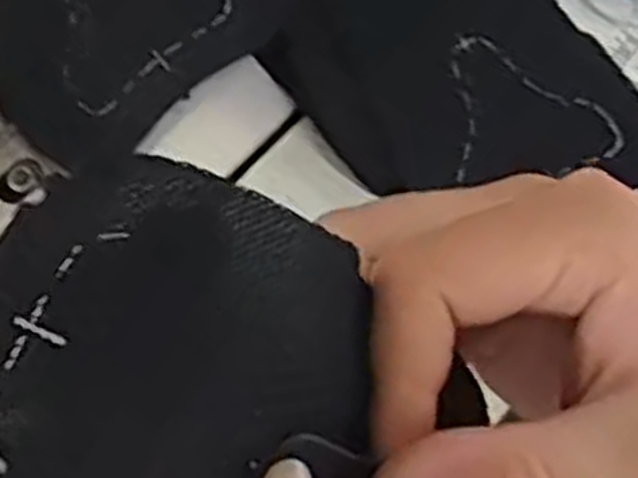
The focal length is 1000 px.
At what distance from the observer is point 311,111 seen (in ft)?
1.219

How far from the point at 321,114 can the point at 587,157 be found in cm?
9.8

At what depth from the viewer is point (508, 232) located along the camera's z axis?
203 mm

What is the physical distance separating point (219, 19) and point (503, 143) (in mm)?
112

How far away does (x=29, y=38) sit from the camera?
0.327 m

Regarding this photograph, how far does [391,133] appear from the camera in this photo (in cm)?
37.3

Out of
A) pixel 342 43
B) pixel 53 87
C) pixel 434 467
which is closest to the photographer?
pixel 434 467

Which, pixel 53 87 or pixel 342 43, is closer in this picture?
pixel 53 87

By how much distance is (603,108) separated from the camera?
1.313 ft

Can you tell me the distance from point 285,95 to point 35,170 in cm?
10.1

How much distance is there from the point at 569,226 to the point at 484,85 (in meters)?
0.190

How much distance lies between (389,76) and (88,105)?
0.370 ft

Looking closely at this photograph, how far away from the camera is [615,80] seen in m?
0.407

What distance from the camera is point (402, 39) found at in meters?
0.377

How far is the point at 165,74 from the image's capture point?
1.130ft

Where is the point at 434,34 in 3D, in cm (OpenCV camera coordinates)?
(4.2, -7.6, 38.1)

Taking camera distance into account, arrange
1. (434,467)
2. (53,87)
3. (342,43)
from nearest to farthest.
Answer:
(434,467) → (53,87) → (342,43)

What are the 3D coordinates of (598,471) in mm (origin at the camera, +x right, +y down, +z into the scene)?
(47, 40, 194)

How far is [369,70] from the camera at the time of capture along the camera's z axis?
1.225 ft

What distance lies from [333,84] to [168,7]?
6.7 cm

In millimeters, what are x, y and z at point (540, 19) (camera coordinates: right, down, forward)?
(82, -84, 398)

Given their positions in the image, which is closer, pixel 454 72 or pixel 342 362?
pixel 342 362
